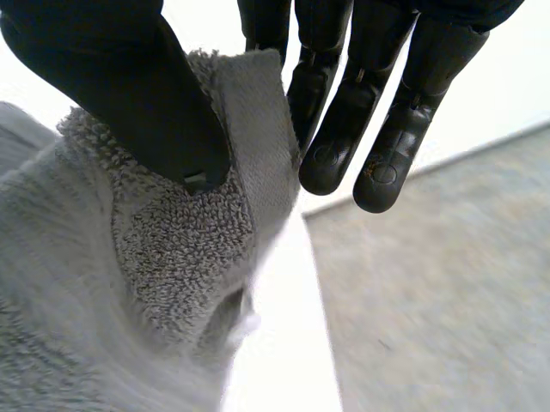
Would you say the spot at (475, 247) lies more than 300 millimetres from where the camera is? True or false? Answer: true
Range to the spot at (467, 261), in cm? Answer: Estimated at 61.9 centimetres.
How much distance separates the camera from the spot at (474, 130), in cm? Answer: 73.2 centimetres or so.
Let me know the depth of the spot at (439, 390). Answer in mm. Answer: About 514 millimetres from the camera.
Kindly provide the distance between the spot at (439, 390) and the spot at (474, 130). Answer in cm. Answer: Approximately 53.2 centimetres.
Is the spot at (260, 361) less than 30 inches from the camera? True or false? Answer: true
